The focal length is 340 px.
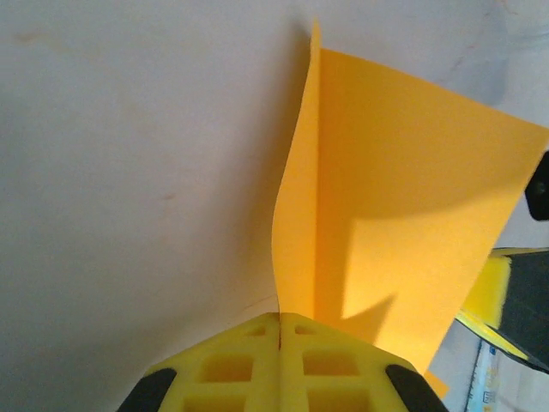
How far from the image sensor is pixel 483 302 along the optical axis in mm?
159

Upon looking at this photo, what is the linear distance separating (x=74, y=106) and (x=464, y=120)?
0.108m

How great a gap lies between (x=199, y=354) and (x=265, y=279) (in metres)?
0.048

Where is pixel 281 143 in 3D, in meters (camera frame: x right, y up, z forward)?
(0.002, 0.020, 0.111)

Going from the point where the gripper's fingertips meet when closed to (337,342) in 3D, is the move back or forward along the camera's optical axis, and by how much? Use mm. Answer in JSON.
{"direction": "back", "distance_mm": 21}

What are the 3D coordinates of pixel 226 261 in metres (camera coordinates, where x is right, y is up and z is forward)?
(-0.015, -0.017, 0.102)

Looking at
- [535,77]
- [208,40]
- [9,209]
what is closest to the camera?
[9,209]

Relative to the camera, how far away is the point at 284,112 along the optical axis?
11.1 centimetres

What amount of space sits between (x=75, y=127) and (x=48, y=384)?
0.056 metres

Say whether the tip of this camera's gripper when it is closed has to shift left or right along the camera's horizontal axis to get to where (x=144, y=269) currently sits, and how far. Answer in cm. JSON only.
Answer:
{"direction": "left", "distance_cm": 3.4}

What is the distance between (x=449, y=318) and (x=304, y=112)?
99mm

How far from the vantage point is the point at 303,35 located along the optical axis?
112 millimetres

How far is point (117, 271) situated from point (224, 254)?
3.1cm

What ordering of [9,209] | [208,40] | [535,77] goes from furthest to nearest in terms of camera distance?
[535,77]
[208,40]
[9,209]

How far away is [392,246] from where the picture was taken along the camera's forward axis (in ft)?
0.385

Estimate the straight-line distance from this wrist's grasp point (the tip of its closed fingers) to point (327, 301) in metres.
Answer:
0.033

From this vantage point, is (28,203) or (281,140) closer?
(28,203)

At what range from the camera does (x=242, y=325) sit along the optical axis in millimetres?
81

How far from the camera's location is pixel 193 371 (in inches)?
2.45

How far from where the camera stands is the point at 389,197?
113 millimetres

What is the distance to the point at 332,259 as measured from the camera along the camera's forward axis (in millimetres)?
120

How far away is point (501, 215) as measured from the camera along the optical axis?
0.378 ft

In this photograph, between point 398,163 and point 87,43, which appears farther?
point 398,163

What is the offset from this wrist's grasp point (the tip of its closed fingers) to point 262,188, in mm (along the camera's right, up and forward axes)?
(-6, 40, 15)

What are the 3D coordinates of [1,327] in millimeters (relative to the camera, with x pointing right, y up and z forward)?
(-54, -24, 66)

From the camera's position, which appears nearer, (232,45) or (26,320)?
(26,320)
